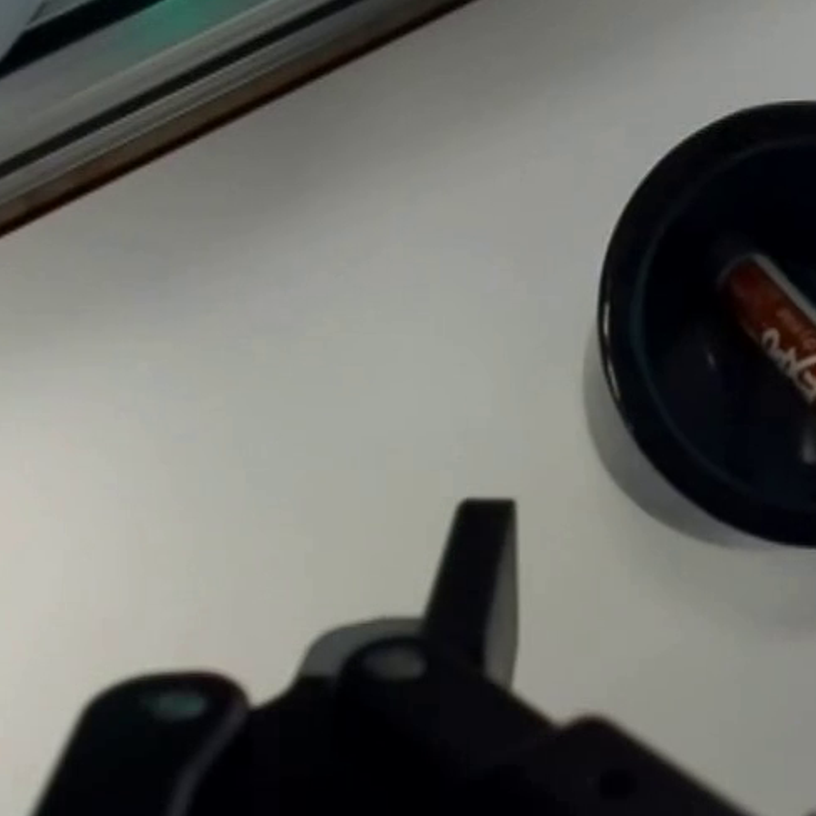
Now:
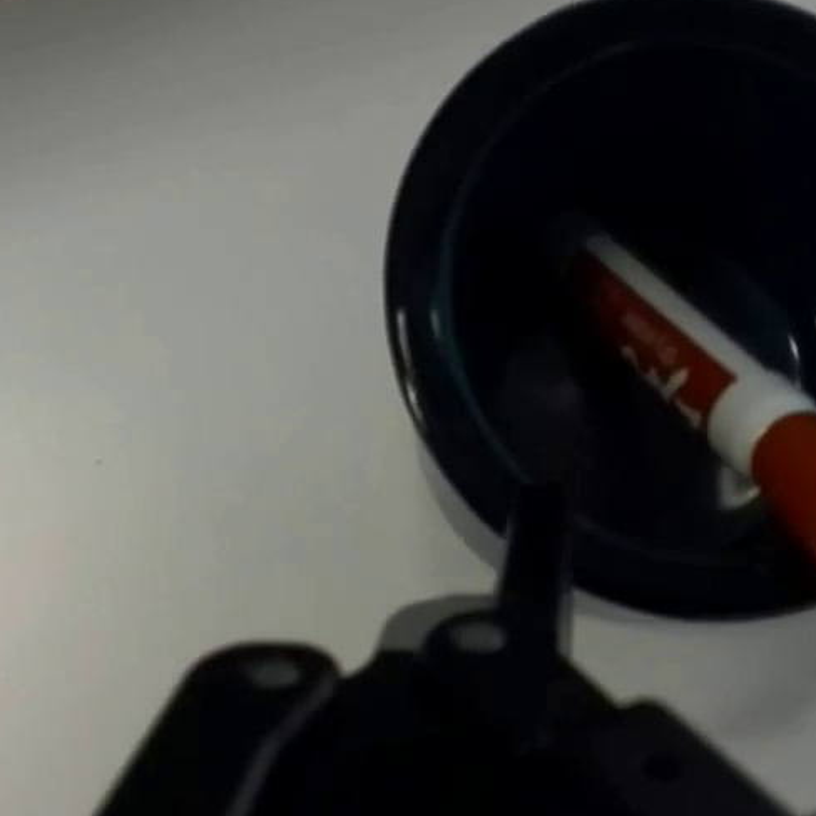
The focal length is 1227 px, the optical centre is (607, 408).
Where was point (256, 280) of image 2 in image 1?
[491, 301]
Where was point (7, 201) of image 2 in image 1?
[301, 264]
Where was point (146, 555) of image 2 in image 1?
[445, 516]
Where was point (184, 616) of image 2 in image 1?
hidden
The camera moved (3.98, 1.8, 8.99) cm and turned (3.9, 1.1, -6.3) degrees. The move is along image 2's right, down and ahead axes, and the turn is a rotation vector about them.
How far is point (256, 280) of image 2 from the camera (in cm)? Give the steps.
Match in image 1: (491, 301)
Lens distortion: small
Corrected for the turn = (491, 301) rotated by (-3.9, -1.1, 6.3) degrees = (476, 371)
Shift in x = 476 - 256 = 220 px
Pixels from centre = 476 - 607 = -131 px
Depth = (focal length * move right - pixels from centre * move ahead) / shift = (1227 * 3.98 - (-131) * 8.99) / 220 = (4883.46 - (-1177.69)) / 220 = 6061.15 / 220 = 27.6 cm
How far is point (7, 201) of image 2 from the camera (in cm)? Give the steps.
Match in image 1: (301, 264)
Lens distortion: small
Corrected for the turn = (301, 264) rotated by (-3.9, -1.1, 6.3) degrees = (291, 314)
Shift in x = 291 - 7 = 284 px
Pixels from centre = 291 - 607 = -316 px
Depth = (focal length * move right - pixels from centre * move ahead) / shift = (1227 * 3.98 - (-316) * 8.99) / 284 = (4883.46 - (-2840.84)) / 284 = 7724.3 / 284 = 27.2 cm
